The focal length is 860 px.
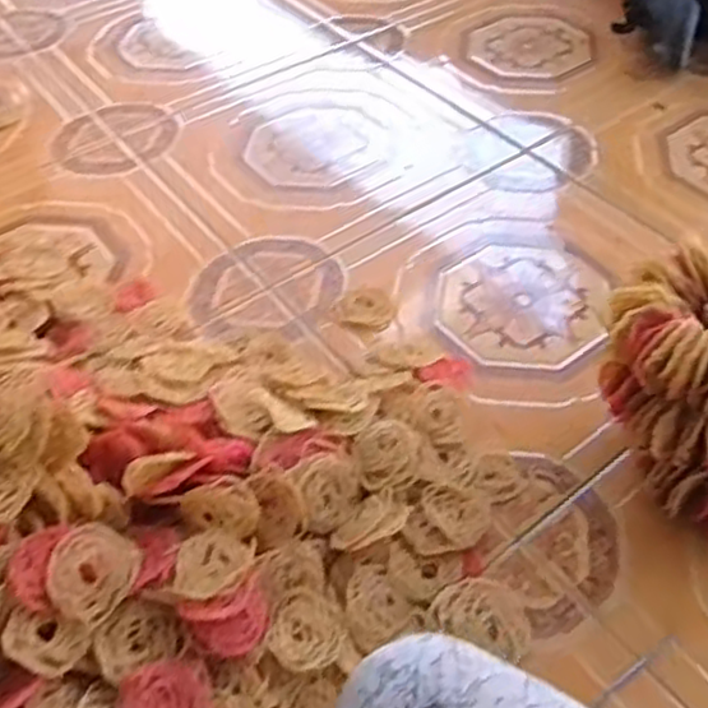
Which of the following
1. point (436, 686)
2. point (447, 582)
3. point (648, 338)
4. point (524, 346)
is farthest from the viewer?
point (524, 346)

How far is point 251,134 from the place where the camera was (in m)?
1.188

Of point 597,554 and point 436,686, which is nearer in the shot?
point 436,686

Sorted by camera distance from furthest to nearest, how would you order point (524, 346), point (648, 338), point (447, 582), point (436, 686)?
1. point (524, 346)
2. point (447, 582)
3. point (648, 338)
4. point (436, 686)

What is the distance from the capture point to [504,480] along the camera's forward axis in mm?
773

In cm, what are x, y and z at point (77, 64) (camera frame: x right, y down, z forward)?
(-43.8, -46.6, 137.9)

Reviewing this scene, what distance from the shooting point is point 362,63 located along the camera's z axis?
1313 mm

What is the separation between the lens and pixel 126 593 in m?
0.680

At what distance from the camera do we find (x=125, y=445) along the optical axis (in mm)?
743

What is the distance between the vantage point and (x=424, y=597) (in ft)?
2.324

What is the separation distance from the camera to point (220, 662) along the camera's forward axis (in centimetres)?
67.4

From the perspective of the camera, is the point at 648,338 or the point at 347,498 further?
the point at 347,498

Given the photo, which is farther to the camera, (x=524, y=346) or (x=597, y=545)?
(x=524, y=346)

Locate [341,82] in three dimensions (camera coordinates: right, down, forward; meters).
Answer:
(-0.018, -0.413, 1.273)

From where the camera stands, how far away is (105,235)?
1072 mm

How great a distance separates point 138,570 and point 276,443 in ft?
0.467

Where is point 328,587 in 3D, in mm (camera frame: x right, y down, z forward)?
(-16, 177, 711)

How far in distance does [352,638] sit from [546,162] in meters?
0.667

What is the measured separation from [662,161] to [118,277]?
69.1 cm

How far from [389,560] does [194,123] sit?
74.6cm

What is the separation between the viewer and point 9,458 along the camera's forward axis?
0.710 metres

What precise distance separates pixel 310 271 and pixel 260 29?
0.623 metres

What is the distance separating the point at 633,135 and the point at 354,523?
0.696 m
